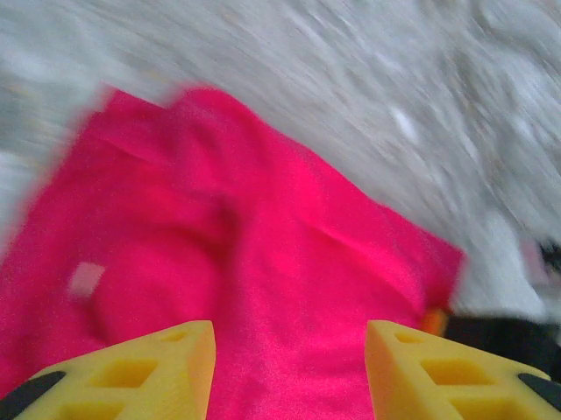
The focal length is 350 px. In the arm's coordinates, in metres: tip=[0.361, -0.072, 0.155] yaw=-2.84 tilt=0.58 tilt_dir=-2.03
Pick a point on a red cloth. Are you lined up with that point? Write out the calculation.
Red cloth: pixel (213, 219)
Spot straight below the gripper: (201, 259)
Error right in the picture ≈ 0.009 m
Error up in the picture ≈ 0.025 m
Picture right, in the arm's axes = (cos(yaw), sin(yaw)) = (cos(-2.84), sin(-2.84)) = (-0.955, -0.297)
Picture up, in the arm's axes = (-sin(yaw), cos(yaw)) = (0.297, -0.955)
Move = error right · picture right + error up · picture up = 0.009 · (-0.955, -0.297) + 0.025 · (0.297, -0.955) = (-0.001, -0.027) m
Goal = tip + move = (0.361, -0.072) + (-0.001, -0.027) = (0.360, -0.099) m
Length of the move = √((-0.001)² + (-0.027)²) = 0.027 m
Lined up (within 0.02 m)? 0.027 ≥ 0.02, so no
